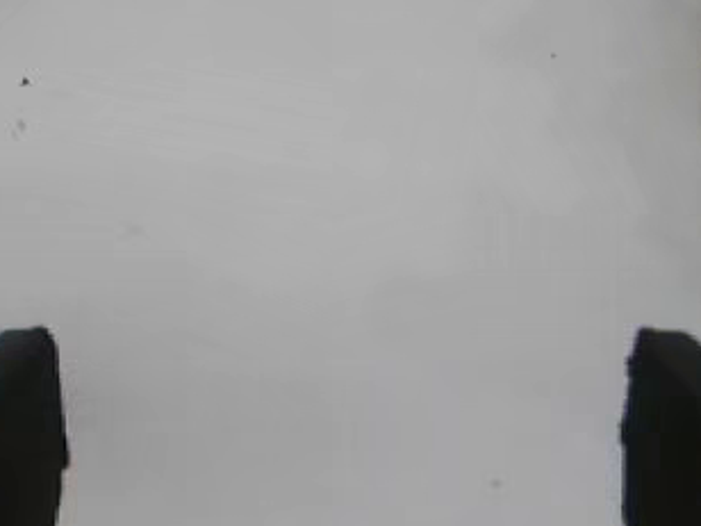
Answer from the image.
Operator: what depth is the spot at [424, 429] at
Round it. Answer in a sentence.
Robot: From the viewpoint of this photo, the spot at [424, 429] is 0.35 meters away.
Operator: Now find how far the spot at [210, 222] is from the spot at [299, 174]. Round it. Answer in a sentence.
Robot: distance from the spot at [299, 174] to the spot at [210, 222] is roughly 0.03 meters
Operator: Compute the depth of the spot at [681, 249] in camera coordinates. Round it. Answer in a sentence.
Robot: By my estimate, the spot at [681, 249] is 0.39 meters from the camera.
Operator: Tell me how far it is between the spot at [390, 196] and the spot at [488, 458]. Round it. Answer in a sentence.
Robot: The 3D distance between the spot at [390, 196] and the spot at [488, 458] comes to 0.09 meters.
Operator: Can you tell if the spot at [679, 420] is closer to the camera than the spot at [488, 458]?
Robot: yes
Operator: Depth to the spot at [390, 196], please. Round it. Answer in a sentence.
Robot: Along the camera's viewing axis, the spot at [390, 196] is 0.39 meters out.
